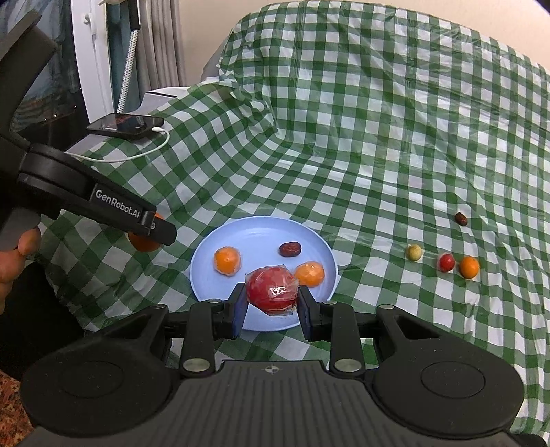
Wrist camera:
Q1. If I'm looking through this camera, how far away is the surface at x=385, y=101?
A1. 52.7 centimeters.

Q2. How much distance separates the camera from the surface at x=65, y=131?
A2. 108.0 centimeters.

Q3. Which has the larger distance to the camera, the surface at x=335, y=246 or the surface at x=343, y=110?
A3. The surface at x=343, y=110.

